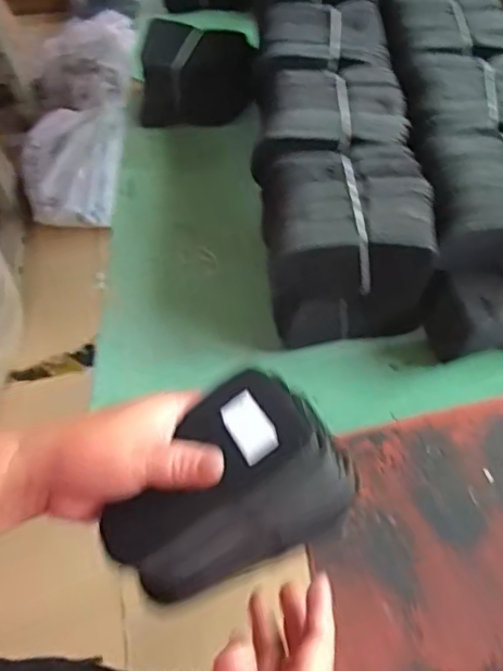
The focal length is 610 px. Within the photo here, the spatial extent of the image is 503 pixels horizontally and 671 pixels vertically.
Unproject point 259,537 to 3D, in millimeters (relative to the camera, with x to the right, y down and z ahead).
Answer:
(7, 111, 369)

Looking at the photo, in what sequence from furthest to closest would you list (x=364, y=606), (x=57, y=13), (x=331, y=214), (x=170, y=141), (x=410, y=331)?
(x=57, y=13)
(x=170, y=141)
(x=410, y=331)
(x=331, y=214)
(x=364, y=606)

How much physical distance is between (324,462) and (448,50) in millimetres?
457

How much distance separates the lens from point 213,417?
0.410 metres

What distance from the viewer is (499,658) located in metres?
0.424

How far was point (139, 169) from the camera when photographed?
0.763 m

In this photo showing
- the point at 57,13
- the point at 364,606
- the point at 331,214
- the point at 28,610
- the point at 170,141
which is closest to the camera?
the point at 364,606

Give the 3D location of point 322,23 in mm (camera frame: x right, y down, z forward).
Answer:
(75, -340, 620)

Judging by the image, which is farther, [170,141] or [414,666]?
[170,141]

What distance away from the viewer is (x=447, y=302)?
541mm

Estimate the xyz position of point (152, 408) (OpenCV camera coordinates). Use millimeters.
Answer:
(-58, 42, 407)

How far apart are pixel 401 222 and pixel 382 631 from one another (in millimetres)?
295

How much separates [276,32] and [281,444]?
0.448 m

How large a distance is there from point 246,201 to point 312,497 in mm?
453

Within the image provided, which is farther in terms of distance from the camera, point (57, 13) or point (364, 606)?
point (57, 13)

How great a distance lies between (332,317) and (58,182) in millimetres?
1235

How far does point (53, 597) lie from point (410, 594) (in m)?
0.865

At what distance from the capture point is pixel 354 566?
0.460m

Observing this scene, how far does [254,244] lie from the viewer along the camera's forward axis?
0.695 m

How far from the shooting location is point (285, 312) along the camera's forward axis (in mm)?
555

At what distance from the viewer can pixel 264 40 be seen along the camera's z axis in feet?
1.978

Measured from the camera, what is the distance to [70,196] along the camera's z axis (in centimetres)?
158.1

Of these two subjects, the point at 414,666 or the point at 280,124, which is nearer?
the point at 414,666
